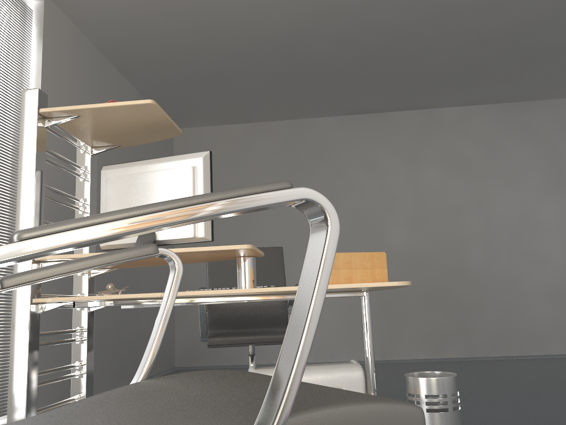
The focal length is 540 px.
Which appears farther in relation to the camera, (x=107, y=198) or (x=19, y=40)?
(x=19, y=40)

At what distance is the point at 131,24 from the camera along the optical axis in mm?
4417

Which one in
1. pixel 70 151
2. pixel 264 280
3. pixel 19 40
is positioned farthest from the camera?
pixel 70 151

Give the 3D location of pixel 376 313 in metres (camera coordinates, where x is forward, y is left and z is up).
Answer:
(6.32, -1.08, -1.17)

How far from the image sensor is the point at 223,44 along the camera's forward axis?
4.82 meters

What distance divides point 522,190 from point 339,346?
2.82m

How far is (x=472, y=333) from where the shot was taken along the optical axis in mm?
6169

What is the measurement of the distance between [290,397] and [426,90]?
5972 mm

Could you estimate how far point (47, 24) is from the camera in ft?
13.0

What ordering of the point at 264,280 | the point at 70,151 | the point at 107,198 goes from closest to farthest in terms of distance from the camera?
the point at 107,198 → the point at 264,280 → the point at 70,151

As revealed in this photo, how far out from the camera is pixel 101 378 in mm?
4481

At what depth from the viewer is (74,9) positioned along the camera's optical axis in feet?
13.7

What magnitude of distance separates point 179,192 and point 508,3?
3498 millimetres

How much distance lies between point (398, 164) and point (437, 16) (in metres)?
2.33

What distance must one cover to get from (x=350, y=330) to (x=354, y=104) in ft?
8.70

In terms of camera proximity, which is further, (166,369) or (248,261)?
(166,369)

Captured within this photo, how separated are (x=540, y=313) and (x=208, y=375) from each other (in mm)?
6088

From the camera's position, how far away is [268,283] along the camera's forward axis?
3.32 metres

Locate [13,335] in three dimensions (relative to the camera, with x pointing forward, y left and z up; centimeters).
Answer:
(200, 100, -45)

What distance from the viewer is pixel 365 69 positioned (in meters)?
5.47

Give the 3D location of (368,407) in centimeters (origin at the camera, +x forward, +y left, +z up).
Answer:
(62, -10, -22)

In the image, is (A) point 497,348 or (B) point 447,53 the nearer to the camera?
(B) point 447,53

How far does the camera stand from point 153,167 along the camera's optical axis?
7.42 feet
